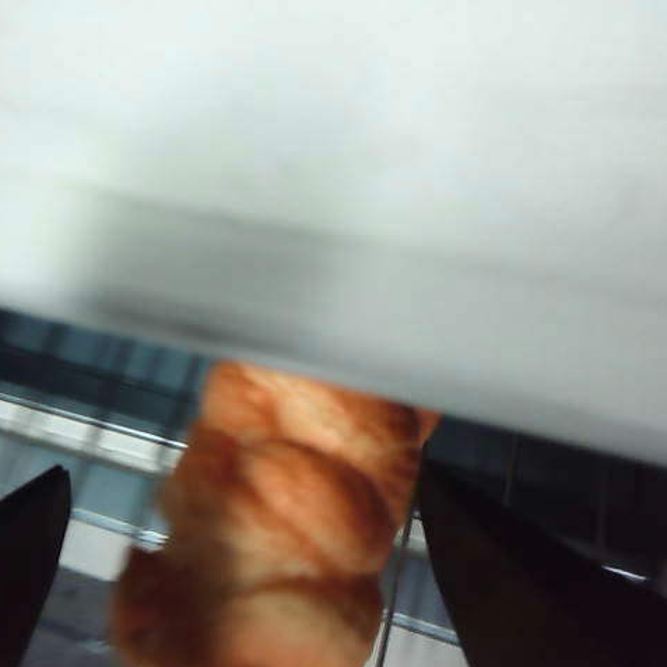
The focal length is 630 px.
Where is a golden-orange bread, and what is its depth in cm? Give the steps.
Location: (283, 499)
Opposite edges: (162, 506), (381, 568)
Apparent size = √((381 − 162)² + (568 − 506)²) = 228 px
Actual size ≈ 4.4 cm
Distance from the camera = focal length × actual size / apparent size = 630 × 4.4 / 228 = 12.2 cm
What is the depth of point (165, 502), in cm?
12.7
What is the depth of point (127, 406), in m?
0.227
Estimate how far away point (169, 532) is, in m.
0.124
